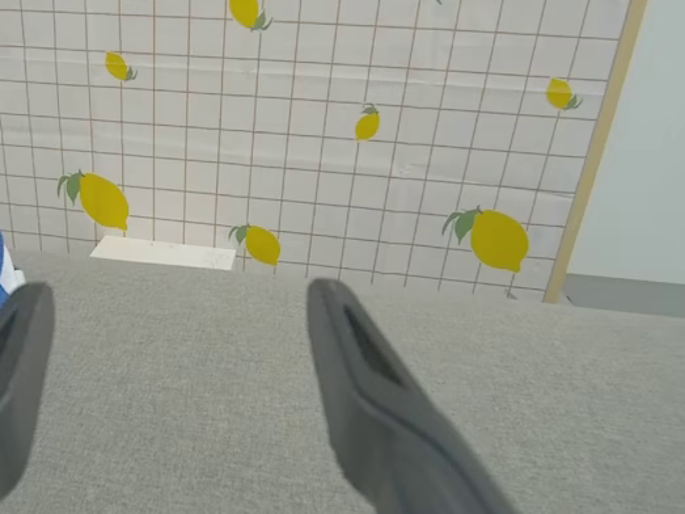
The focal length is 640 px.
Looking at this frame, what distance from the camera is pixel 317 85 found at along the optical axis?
0.924m

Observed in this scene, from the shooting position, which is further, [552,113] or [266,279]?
[552,113]

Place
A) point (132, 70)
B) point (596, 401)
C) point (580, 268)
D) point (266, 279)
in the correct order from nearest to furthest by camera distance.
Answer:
1. point (596, 401)
2. point (266, 279)
3. point (132, 70)
4. point (580, 268)

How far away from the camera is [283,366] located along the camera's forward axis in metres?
0.374

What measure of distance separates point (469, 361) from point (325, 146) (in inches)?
23.58

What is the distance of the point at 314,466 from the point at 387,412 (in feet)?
0.709

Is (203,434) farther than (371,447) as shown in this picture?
Yes

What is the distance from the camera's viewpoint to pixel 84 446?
0.286 m

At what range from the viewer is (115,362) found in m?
0.349

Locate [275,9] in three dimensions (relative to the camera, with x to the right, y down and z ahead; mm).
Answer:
(-90, -333, 876)

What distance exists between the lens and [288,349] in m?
0.391

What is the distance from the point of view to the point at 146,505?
264 mm

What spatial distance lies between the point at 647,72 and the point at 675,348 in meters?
0.747

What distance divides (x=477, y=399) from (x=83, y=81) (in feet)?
2.506

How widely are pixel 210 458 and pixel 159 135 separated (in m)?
0.733

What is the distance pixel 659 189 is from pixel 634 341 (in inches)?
31.02

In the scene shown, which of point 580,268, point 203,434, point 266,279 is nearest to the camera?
point 203,434

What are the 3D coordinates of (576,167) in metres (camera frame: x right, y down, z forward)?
(0.303, -0.122, 0.990)

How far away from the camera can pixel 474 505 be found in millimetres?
85

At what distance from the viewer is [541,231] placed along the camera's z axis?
102.8 cm

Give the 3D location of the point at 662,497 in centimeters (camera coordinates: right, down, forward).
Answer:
(13.8, 10.7, 33.2)

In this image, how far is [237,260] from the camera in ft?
3.385
